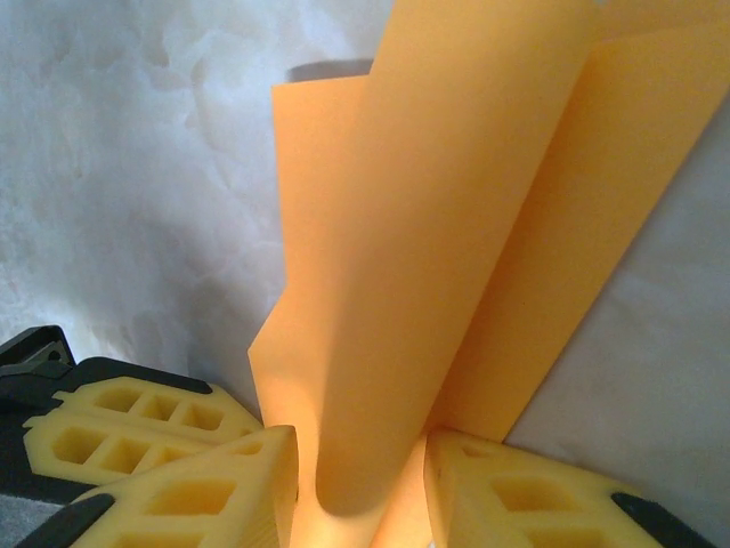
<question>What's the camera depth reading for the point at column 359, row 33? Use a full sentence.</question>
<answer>In this image, the depth of the point at column 359, row 33 is roughly 82 mm.</answer>
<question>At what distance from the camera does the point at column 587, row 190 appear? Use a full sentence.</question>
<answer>Looking through the camera, the point at column 587, row 190 is about 63 mm away.</answer>
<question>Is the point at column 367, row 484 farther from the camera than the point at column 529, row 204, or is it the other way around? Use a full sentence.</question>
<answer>As for the point at column 367, row 484 and the point at column 529, row 204, the farther away is the point at column 367, row 484.</answer>
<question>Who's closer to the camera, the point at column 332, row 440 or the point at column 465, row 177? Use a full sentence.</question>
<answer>Of the point at column 332, row 440 and the point at column 465, row 177, the camera is closer to the point at column 465, row 177.</answer>
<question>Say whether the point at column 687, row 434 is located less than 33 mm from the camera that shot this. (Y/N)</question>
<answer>N</answer>
